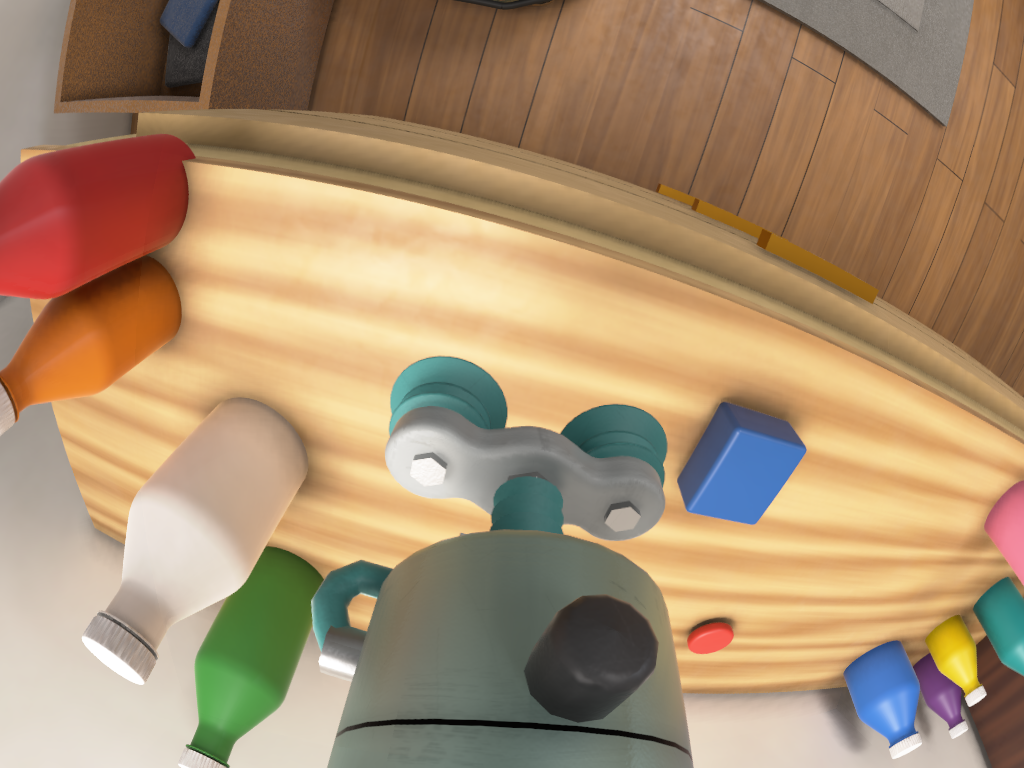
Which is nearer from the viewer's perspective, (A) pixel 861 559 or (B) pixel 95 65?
(A) pixel 861 559

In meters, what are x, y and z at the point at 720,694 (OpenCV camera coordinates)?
(0.273, 0.406, 0.496)

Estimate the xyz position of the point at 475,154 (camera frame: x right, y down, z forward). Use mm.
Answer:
(-32, -204, 393)

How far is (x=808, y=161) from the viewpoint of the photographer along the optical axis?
0.96 m

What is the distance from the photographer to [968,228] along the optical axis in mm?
956

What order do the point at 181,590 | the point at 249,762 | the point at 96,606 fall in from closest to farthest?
the point at 181,590
the point at 249,762
the point at 96,606

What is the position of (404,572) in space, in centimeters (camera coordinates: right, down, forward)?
(-1.6, 2.8, 6.7)

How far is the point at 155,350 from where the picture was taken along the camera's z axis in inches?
10.66

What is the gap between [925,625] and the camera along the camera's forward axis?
1.447 feet

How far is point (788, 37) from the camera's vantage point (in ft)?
2.67

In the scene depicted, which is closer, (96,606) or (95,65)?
(96,606)

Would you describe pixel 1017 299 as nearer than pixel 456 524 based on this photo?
No

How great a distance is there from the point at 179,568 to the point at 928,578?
2.340ft

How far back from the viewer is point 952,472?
1.015 feet

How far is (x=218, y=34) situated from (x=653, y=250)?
0.80 m

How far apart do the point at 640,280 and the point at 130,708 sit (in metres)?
0.58

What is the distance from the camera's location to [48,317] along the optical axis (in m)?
0.18

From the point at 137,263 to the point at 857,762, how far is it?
971mm

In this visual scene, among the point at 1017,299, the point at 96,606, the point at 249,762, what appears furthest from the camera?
the point at 1017,299

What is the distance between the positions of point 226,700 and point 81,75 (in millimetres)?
1232

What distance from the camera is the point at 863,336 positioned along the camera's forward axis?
1.214 ft

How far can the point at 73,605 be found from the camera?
1.108 ft

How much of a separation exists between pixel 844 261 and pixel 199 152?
55.44 inches
